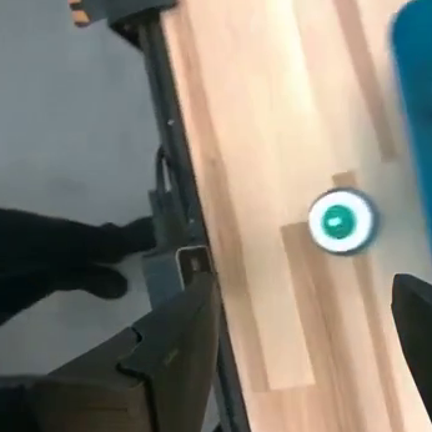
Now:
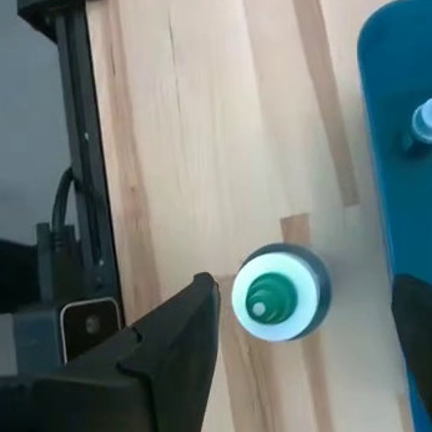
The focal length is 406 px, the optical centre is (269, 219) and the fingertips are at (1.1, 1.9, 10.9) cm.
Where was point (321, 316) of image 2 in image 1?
[372, 236]
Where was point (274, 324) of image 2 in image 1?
[340, 237]
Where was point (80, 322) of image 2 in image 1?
[187, 263]
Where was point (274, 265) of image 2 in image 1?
[339, 200]
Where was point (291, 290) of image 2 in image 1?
[352, 218]
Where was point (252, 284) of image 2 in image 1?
[326, 211]
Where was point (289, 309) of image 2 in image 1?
[350, 229]
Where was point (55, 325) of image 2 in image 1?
[173, 262]
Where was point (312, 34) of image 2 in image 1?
[350, 22]
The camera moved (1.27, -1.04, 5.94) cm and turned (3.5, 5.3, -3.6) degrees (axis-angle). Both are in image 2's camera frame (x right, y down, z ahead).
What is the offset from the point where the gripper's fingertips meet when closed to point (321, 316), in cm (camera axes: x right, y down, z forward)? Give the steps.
In image 1: (372, 236)
Lens distortion: small
With the camera's turn undone = (372, 236) rotated by (-3.5, -5.3, 3.6) degrees = (331, 266)
Shift in y = 266 - 316 = -50 px
Pixels from centre = 266 - 219 = 47 px
Depth = (focal length * move down - pixels from centre * move ahead) / shift = (406 * (-1.04) - 47 * 5.94) / (-50) = (-422.24 - 279.18) / (-50) = -701.42 / (-50) = 14.0 cm
Right of the camera = (x - centre x) * depth / focal length = (321 - 269) * 14.0 / 406 = 1.8 cm
Down from the camera = (y - centre y) * depth / focal length = (316 - 219) * 14.0 / 406 = 3.3 cm
Offset = (right, down, depth) - fingertips = (1.8, 3.3, 14.0) - (1.1, 1.9, 10.9) = (0.7, 1.4, 3.1) cm
Is that point where the fingertips would close? no
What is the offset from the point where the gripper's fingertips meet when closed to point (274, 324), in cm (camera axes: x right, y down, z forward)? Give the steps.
In image 1: (340, 237)
Lens distortion: small
With the camera's turn undone = (340, 237) rotated by (-3.5, -5.3, 3.6) degrees = (300, 265)
Shift in y = 265 - 324 = -59 px
Pixels from centre = 265 - 219 = 46 px
Depth = (focal length * move down - pixels from centre * move ahead) / shift = (406 * (-1.04) - 46 * 5.94) / (-59) = (-422.24 - 273.24) / (-59) = -695.48 / (-59) = 11.8 cm
Right of the camera = (x - centre x) * depth / focal length = (274 - 269) * 11.8 / 406 = 0.1 cm
Down from the camera = (y - centre y) * depth / focal length = (324 - 219) * 11.8 / 406 = 3.1 cm
Offset = (right, down, depth) - fingertips = (0.1, 3.1, 11.8) - (1.1, 1.9, 10.9) = (-1.0, 1.2, 0.9) cm
Is that point where the fingertips would close? maybe
